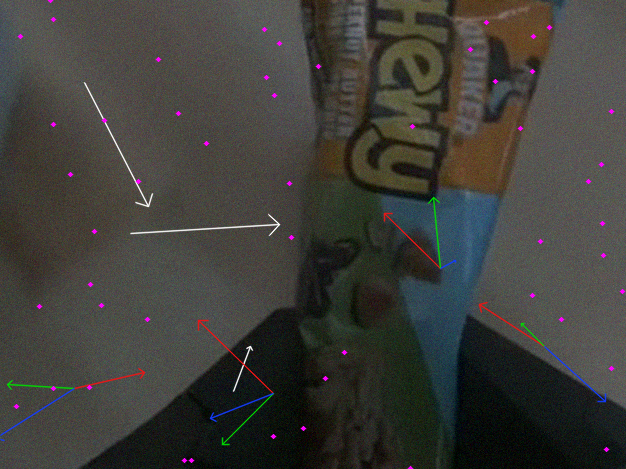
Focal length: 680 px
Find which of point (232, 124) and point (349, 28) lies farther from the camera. Point (232, 124).
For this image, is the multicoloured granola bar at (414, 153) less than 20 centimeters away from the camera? Yes.
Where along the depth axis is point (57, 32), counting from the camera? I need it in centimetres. About 17.1 centimeters.
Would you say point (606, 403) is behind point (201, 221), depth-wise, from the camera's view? No.
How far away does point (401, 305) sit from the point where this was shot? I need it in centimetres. About 8.8 centimeters.
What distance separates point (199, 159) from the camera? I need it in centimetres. About 16.5 centimeters.
